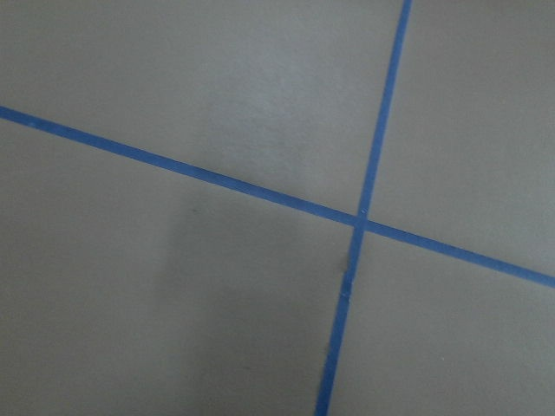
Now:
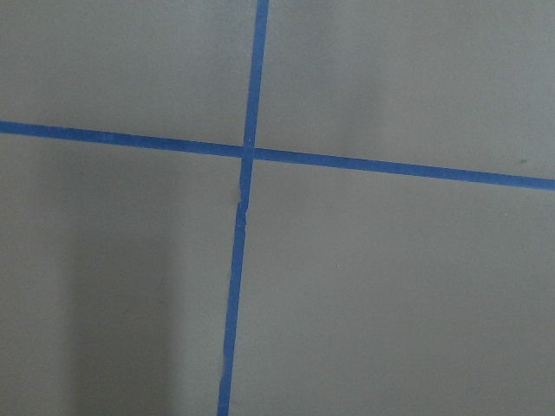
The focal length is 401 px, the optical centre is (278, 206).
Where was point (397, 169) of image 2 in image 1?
[500, 267]
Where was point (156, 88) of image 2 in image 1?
[284, 149]
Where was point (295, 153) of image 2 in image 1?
[405, 232]
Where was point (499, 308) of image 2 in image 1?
out of view
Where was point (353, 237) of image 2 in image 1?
[458, 329]
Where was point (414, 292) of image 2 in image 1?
[520, 405]
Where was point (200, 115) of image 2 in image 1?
[320, 180]
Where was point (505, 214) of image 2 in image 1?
out of view
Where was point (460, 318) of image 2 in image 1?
out of view
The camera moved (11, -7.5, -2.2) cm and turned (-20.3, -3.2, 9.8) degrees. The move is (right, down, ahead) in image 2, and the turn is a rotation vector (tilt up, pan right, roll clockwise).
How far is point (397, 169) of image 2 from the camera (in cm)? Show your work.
Same point in image 1: (500, 267)
Lens distortion: small
Corrected for the turn = (500, 267) rotated by (20.3, 3.2, -9.8) degrees = (532, 80)
Shift in x = 532 - 397 = 135 px
Pixels from centre = 532 - 278 = 254 px
Depth = (focal length × move right - pixels from centre × move ahead) / shift = (401 × 11 - 254 × (-2.2)) / 135 = (4411 - (-558.8)) / 135 = 4969.8 / 135 = 36.8 cm
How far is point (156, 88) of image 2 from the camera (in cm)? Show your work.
Same point in image 1: (284, 149)
Lens distortion: small
Corrected for the turn = (284, 149) rotated by (20.3, 3.2, -9.8) degrees = (284, -13)
Shift in x = 284 - 156 = 128 px
Pixels from centre = 284 - 278 = 6 px
Depth = (focal length × move right - pixels from centre × move ahead) / shift = (401 × 11 - 6 × (-2.2)) / 128 = (4411 - (-13.2)) / 128 = 4424.2 / 128 = 34.6 cm
